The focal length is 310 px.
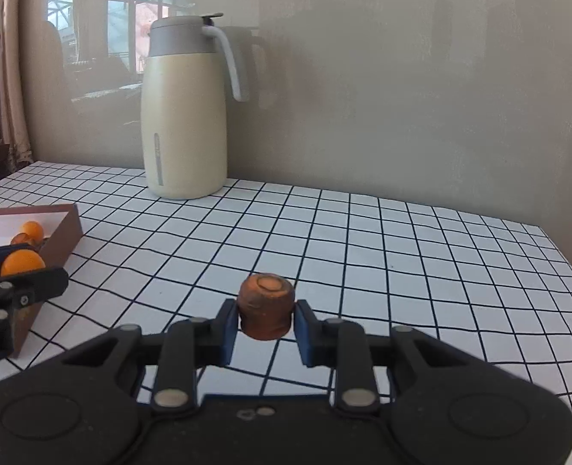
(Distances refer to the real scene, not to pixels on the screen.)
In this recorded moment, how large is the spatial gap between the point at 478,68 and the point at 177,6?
1.695 feet

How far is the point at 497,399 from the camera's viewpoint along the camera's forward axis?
5.0 cm

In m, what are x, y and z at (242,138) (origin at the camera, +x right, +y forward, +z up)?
(-0.074, 0.536, 0.163)

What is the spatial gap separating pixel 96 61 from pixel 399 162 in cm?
63.0

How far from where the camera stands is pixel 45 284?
0.137 m

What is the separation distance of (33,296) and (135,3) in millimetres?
585

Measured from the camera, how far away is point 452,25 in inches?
14.61

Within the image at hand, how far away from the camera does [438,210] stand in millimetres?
483

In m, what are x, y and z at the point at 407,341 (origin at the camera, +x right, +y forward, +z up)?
(0.034, 0.082, -0.031)

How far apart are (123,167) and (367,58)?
52.6cm

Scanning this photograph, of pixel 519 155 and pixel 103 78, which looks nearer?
pixel 519 155

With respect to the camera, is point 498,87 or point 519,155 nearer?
point 498,87

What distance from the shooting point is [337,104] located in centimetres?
47.7

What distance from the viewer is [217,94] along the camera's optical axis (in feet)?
1.370

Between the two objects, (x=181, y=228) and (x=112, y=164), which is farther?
(x=112, y=164)

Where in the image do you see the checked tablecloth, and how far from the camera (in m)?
[360,240], 0.393 m

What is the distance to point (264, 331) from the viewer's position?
135 mm

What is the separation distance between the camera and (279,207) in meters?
0.460
